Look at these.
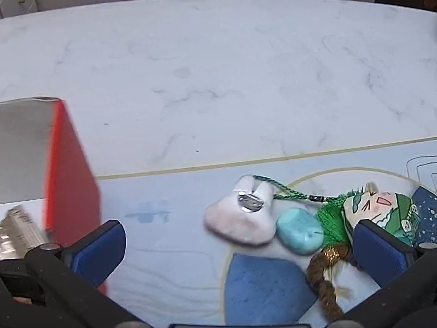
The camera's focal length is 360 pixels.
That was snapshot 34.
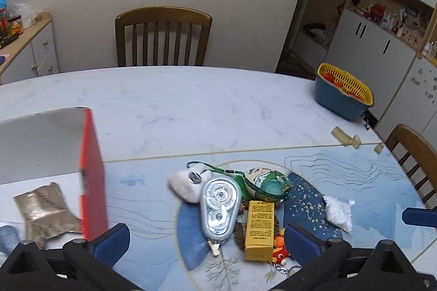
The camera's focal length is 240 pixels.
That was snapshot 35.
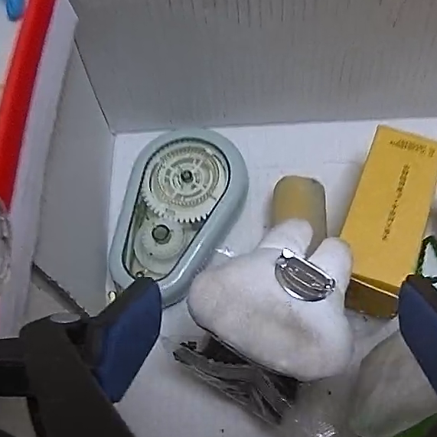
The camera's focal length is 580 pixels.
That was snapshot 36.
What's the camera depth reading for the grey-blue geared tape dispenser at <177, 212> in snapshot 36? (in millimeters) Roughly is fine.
The depth is 236 mm.

